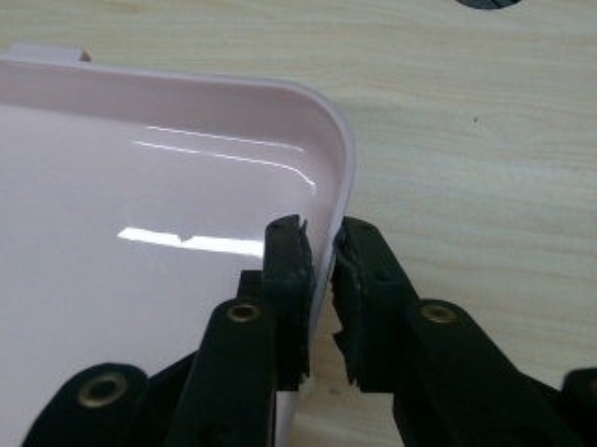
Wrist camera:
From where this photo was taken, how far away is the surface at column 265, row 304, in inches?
2.9 in
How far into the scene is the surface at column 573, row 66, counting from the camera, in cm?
19.8 cm
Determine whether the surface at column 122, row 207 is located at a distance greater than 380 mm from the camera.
no
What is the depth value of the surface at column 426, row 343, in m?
0.064 m
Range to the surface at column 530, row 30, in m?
0.205 m
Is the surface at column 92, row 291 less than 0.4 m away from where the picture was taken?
yes
